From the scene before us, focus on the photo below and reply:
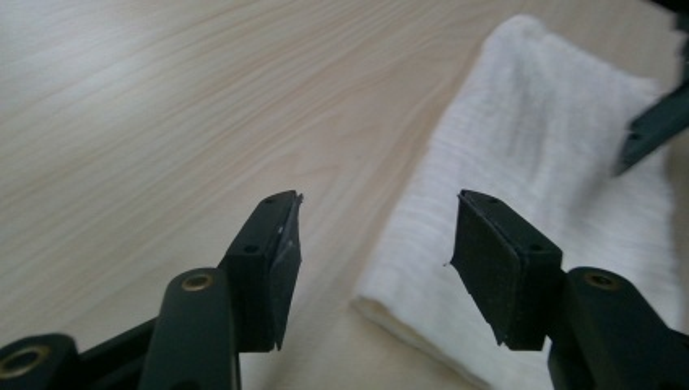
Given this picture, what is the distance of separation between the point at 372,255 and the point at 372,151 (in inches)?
2.44

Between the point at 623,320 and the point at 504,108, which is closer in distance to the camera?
the point at 623,320

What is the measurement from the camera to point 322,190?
17.8 cm

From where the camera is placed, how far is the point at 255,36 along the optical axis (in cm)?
23.0

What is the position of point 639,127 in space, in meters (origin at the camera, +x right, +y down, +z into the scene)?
(0.132, -0.030, 0.156)

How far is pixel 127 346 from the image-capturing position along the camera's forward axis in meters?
0.06

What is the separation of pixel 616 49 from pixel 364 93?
26.2 centimetres

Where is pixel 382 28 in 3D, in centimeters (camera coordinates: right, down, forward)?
(2.8, -12.5, 26.2)

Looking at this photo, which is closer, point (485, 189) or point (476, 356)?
point (476, 356)

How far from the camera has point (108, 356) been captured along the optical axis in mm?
60

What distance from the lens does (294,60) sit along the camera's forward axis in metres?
0.23

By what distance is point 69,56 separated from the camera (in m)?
0.19

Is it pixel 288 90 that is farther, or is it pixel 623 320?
pixel 288 90

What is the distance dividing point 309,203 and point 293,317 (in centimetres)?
5.4

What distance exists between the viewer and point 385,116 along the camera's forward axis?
0.705 ft

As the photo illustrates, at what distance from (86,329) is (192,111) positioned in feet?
0.37

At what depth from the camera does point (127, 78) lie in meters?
0.19

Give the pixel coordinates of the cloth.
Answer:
[553,177]
